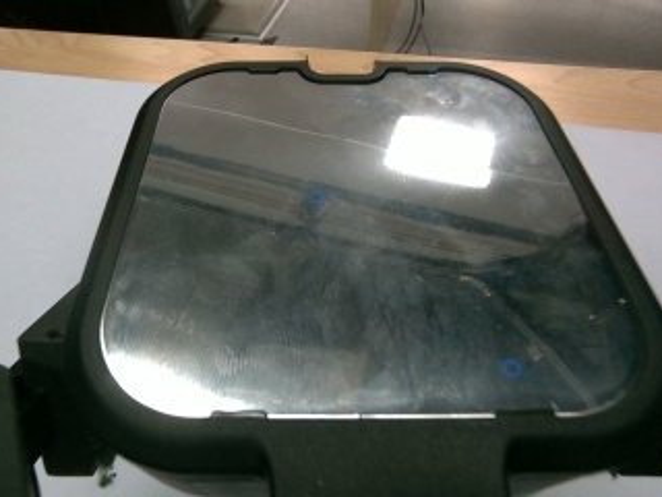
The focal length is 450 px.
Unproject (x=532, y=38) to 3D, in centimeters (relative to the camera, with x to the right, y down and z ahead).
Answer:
(57.6, -60.4, 132.8)

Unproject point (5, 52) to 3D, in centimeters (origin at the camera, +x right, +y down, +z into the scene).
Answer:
(-26.4, -15.9, 34.4)

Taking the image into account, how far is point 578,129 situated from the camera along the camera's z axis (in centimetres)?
23.7

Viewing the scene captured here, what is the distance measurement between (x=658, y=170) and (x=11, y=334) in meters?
0.29

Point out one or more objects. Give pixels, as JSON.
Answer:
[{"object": "dark mirror-like plate", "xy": [369, 257]}]

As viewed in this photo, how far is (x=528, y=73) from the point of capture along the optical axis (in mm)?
296

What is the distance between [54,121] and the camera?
256mm

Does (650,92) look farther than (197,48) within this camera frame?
No

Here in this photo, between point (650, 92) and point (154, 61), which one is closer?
point (650, 92)

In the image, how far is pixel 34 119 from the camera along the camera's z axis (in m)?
0.26

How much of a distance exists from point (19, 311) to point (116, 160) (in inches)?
3.66

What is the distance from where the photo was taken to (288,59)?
317mm

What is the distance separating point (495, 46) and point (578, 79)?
1194 mm

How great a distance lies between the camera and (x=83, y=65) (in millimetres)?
326

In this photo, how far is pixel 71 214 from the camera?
0.21m

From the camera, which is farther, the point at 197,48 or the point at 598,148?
the point at 197,48

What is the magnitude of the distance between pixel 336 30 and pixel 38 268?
4.822 feet

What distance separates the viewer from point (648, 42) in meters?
1.31
